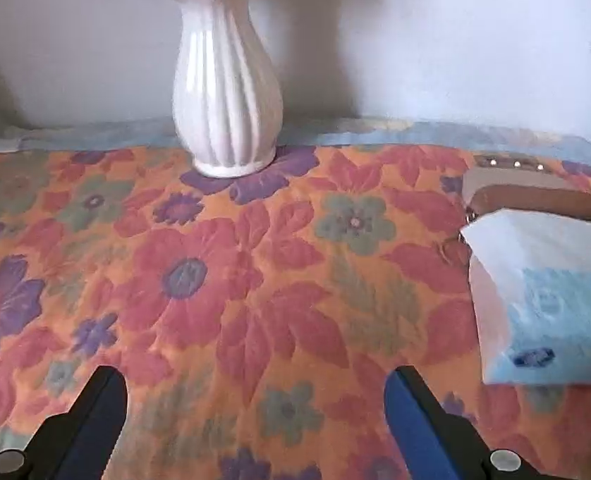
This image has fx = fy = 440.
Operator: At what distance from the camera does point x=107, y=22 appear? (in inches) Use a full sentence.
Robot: The distance between the lens and point x=107, y=22 is 15 in.
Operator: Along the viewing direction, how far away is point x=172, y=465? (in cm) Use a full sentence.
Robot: Point x=172, y=465 lies at roughly 19 cm from the camera.
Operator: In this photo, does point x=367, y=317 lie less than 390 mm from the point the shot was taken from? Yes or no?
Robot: Yes.
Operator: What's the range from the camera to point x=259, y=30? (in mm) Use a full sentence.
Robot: In this image, the depth of point x=259, y=30 is roughly 400 mm.
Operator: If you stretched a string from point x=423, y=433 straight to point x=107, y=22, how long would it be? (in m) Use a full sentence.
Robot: The estimated distance from point x=107, y=22 to point x=423, y=433 is 0.47 m.
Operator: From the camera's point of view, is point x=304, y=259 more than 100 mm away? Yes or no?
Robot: Yes.
